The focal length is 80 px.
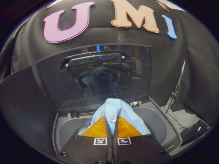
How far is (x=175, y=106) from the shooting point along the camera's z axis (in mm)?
812

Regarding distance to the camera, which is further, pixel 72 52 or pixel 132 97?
pixel 132 97

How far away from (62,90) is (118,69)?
0.577 feet

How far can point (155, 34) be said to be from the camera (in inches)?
13.55

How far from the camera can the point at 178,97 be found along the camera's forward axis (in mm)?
757

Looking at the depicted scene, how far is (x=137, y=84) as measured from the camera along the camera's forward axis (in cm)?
24.2

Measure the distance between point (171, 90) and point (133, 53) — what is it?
773 millimetres

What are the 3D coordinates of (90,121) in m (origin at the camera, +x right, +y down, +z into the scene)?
(-0.067, 0.149, 0.230)

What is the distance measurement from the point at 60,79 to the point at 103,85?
0.401 feet

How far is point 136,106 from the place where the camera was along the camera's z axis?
254 millimetres

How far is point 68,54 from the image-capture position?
166 mm

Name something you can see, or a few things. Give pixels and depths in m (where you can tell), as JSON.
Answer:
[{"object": "washing machine", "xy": [163, 130], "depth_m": 0.149}, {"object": "dark box", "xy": [193, 131]}]

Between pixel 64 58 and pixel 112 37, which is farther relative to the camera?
pixel 112 37

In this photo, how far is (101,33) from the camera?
12.19 inches

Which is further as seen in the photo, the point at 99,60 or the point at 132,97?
the point at 132,97

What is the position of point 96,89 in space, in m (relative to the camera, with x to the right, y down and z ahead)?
(-0.036, 0.024, 0.226)

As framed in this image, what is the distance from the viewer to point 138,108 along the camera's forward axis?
0.809 feet

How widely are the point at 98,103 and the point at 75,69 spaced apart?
0.467 ft
